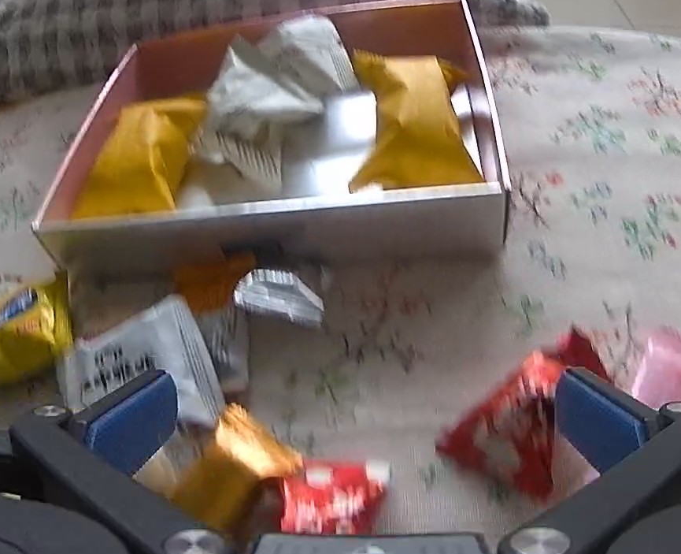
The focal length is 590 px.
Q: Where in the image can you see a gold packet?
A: [230, 467]
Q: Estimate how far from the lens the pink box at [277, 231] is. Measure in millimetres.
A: 278 millimeters
